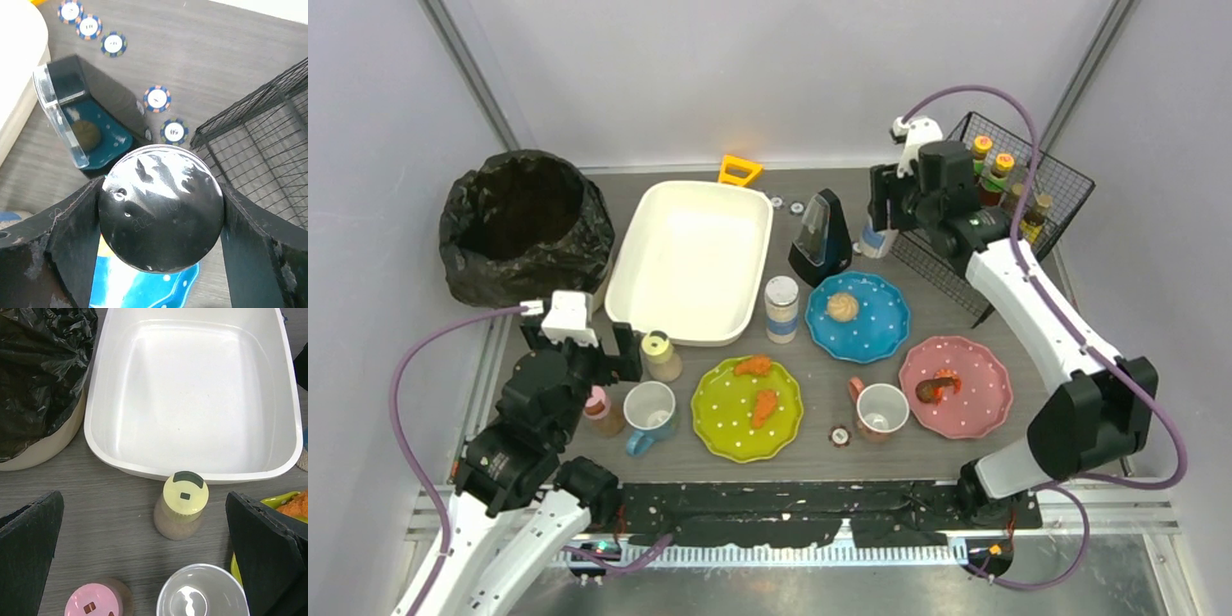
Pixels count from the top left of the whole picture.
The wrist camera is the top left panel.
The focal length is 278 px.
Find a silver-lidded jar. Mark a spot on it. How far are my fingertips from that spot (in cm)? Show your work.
Where the fingertips would meet: at (161, 186), depth ~ 14.9 cm
Silver-lidded jar: at (161, 217), depth ~ 11.8 cm
Ahead = object depth - fingertip depth = 11.8 - 14.9 = -3.1 cm
Right of the fingertips ~ 0.1 cm
Down from the fingertips ~ 1.0 cm
Straight-line distance = sqrt(ahead**2 + right**2 + down**2) = sqrt((-3.1)**2 + 0.1**2 + 1.0**2) = 3.3 cm
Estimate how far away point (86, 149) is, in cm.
28.2
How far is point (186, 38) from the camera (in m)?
0.428
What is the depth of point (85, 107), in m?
0.214
